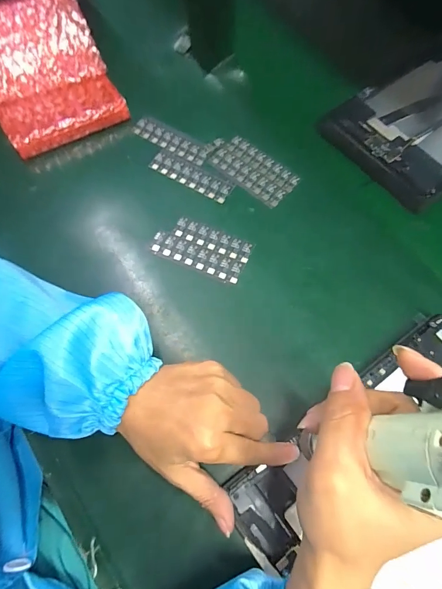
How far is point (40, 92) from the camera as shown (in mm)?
418

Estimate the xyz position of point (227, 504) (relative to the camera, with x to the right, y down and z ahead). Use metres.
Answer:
(0.006, 0.151, 0.237)

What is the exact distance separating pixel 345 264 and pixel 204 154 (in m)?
0.197

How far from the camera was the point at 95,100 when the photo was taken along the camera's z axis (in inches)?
16.69

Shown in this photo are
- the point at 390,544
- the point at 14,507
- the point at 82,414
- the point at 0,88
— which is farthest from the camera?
the point at 0,88

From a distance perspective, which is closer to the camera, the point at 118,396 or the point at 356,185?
the point at 118,396

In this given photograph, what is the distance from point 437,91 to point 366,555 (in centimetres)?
47.9

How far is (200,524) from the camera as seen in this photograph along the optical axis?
251 millimetres

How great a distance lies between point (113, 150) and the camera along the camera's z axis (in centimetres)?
43.9

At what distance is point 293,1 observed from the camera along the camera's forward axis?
0.772m

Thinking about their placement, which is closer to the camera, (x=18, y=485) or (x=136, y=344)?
(x=136, y=344)

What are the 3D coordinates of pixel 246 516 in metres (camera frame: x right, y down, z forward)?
(0.019, 0.161, 0.240)

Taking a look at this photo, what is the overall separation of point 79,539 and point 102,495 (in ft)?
0.104

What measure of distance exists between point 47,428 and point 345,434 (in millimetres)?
222

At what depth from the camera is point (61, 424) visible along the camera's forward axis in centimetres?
23.7

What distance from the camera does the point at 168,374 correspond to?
259 millimetres

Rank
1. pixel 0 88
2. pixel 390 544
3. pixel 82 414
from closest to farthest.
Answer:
pixel 390 544 → pixel 82 414 → pixel 0 88

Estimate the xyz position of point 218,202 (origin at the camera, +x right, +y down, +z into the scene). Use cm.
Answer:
(0.0, -9.5, 37.9)

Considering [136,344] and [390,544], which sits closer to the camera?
[390,544]

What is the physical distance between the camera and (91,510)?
0.264 m

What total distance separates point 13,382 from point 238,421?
0.519 ft

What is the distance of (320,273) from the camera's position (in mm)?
345

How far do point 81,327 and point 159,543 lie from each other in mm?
167
